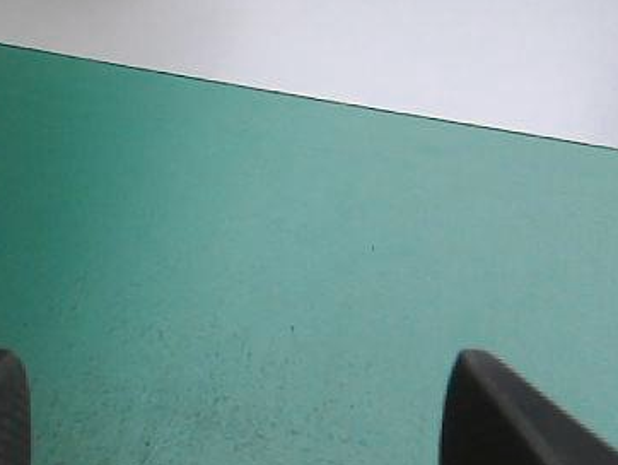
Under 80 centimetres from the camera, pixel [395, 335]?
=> Yes
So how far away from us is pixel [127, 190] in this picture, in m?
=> 0.603 metres
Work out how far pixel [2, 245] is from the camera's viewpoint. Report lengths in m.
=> 0.561 metres
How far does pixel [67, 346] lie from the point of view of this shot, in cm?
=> 52.3 centimetres
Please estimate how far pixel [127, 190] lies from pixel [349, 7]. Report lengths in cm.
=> 130.6 centimetres
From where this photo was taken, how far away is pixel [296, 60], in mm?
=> 1686 millimetres
